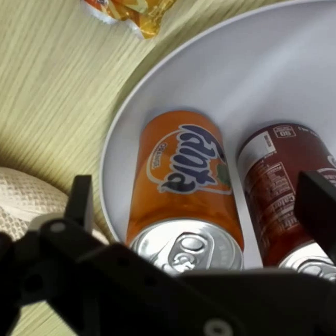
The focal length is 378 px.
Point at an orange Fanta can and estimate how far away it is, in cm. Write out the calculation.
Pixel: (185, 170)
Endpoints: (132, 195), (231, 188)
Span in pixels = √((231 − 132)² + (195 − 188)²) = 99 px
Physical span ≈ 5.2 cm
Distance = focal length × physical span ÷ span in pixels = 378 × 5.2 ÷ 99 = 19.9 cm
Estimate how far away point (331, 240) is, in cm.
13.2
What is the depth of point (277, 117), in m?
0.249
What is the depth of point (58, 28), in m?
0.232
